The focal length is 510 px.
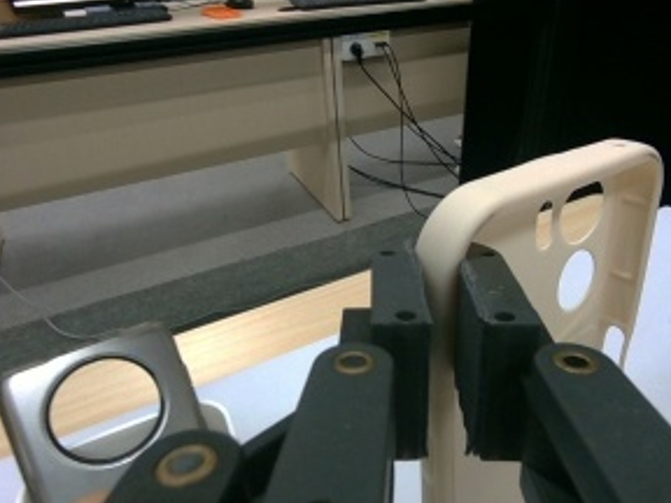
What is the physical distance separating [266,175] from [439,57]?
3.221 feet

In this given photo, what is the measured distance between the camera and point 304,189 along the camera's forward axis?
2215mm

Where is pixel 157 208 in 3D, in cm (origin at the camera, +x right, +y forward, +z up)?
(-73.6, 220.1, 18.1)

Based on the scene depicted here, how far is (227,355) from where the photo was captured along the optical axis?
48.2 cm

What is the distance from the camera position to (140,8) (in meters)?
1.671

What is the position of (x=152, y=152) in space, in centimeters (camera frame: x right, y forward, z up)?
(-54.8, 159.5, 30.1)

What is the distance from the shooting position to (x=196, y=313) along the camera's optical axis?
1.586 meters

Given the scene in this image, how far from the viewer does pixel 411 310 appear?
0.263 ft

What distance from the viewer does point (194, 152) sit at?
1.643m

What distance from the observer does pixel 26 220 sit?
2202 millimetres

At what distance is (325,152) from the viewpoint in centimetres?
186.8

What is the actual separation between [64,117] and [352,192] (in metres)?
1.081

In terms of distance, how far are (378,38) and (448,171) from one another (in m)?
0.817

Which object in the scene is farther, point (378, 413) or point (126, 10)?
point (126, 10)

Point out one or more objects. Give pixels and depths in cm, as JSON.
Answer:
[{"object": "bin", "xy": [119, 438], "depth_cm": 27.3}]

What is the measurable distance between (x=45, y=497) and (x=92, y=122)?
143.2 cm

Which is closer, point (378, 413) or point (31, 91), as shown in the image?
point (378, 413)

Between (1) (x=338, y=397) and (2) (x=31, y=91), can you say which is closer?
(1) (x=338, y=397)
